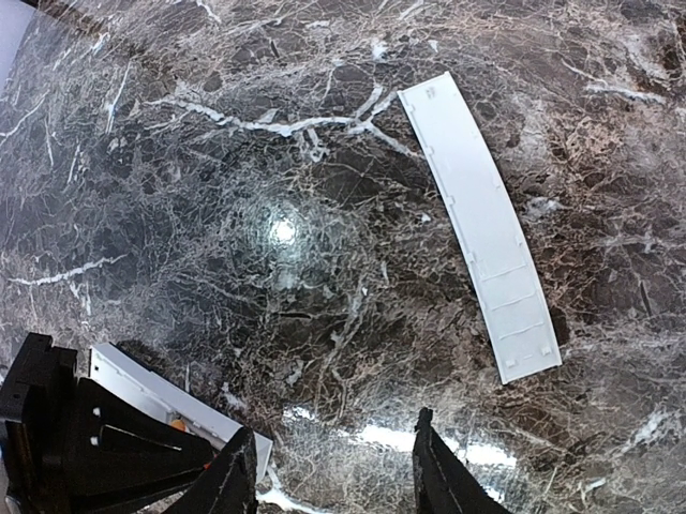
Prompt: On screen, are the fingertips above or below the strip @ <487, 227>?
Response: below

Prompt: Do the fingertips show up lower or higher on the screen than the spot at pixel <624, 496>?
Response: higher

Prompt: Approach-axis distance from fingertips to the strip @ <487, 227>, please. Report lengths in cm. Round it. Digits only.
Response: 8

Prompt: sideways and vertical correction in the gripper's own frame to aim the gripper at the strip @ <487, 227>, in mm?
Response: right 68 / up 33

